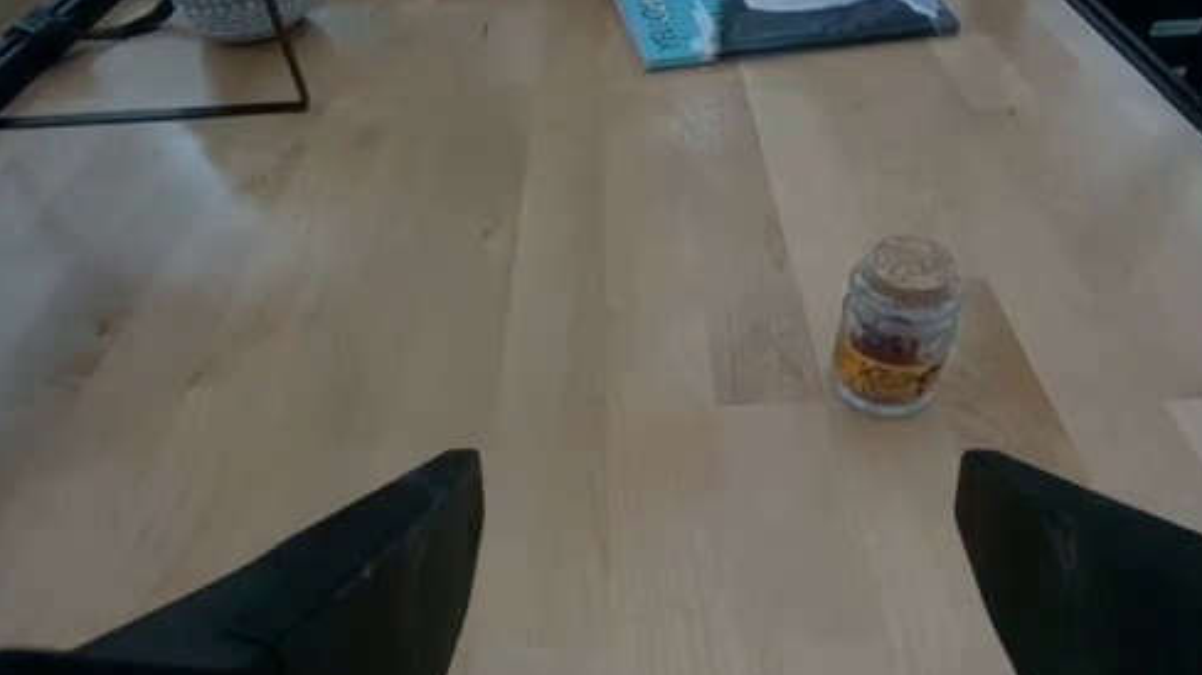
Which direction, right or left, should a viewer glance to move from the blue booklet at pixel <708, 6> over to the small cork-topped spice jar at pixel <905, 284> in this picture? Answer: right
In a frame centered on the small cork-topped spice jar at pixel <905, 284> with image x pointing right, is the x coordinate of the blue booklet at pixel <708, 6> positive or negative? Answer: negative
If the camera's far clipping plane were pulled steadily inward, which of the blue booklet at pixel <708, 6> or the small cork-topped spice jar at pixel <905, 284> would get clipped first? Answer: the blue booklet
If the robot must leave behind whichever item appears nearer the bottom of the photo, which of the blue booklet at pixel <708, 6> or the small cork-topped spice jar at pixel <905, 284> does it take? Answer: the blue booklet
